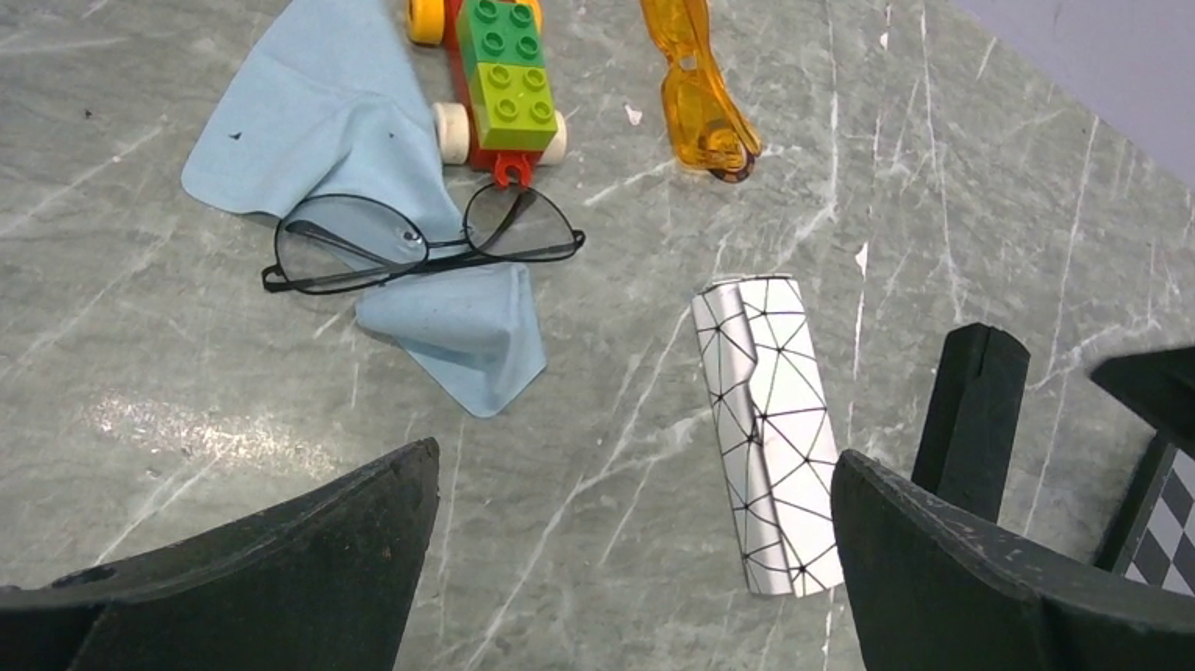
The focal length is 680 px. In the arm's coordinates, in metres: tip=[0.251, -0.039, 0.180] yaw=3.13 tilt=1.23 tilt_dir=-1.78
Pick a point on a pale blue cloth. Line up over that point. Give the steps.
Pale blue cloth: at (319, 125)
Spot straight below the gripper: (457, 516)
Offset right in the image ≈ -0.079 m
Offset up in the image ≈ 0.163 m
Image right, in the arm's axes = (cos(yaw), sin(yaw)) = (cos(3.13), sin(3.13)) = (-1.000, 0.012)
Image up, in the arm's axes = (-sin(yaw), cos(yaw)) = (-0.012, -1.000)
Move = offset right · image right + offset up · image up = -0.079 · (-1.000, 0.012) + 0.163 · (-0.012, -1.000) = (0.077, -0.164) m
Goal = tip + move = (0.251, -0.039) + (0.077, -0.164) = (0.328, -0.203) m
Length of the move = √(0.077² + (-0.164)²) = 0.181 m
Lined up before moving (within 0.02 m)? 0.181 ≥ 0.02, so no
